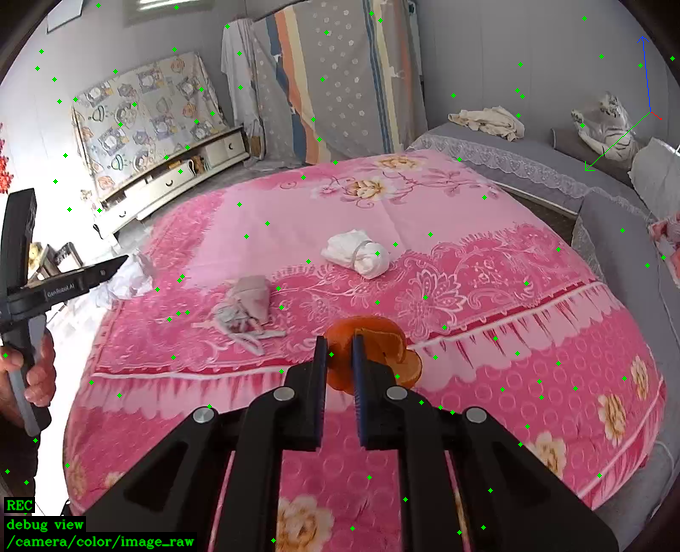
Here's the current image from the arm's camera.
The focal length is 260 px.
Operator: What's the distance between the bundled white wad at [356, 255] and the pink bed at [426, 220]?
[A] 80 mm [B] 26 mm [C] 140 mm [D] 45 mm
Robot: C
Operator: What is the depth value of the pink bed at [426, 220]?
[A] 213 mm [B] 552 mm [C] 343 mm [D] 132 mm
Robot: C
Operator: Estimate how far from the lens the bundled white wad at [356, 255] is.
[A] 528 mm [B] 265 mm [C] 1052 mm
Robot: B
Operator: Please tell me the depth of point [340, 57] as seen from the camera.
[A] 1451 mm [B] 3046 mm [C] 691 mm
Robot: A
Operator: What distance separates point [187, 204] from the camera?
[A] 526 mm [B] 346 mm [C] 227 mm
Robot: A
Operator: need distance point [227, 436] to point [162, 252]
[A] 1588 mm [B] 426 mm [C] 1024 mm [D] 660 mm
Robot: B
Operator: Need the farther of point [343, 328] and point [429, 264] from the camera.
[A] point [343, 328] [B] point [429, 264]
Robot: B
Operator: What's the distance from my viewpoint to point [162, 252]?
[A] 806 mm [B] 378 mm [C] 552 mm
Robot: B
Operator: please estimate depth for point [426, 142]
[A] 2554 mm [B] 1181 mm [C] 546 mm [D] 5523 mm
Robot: B
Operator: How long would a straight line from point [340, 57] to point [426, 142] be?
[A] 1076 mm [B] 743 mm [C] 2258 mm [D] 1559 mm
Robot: A
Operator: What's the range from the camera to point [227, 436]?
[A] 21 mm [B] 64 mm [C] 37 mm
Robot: B
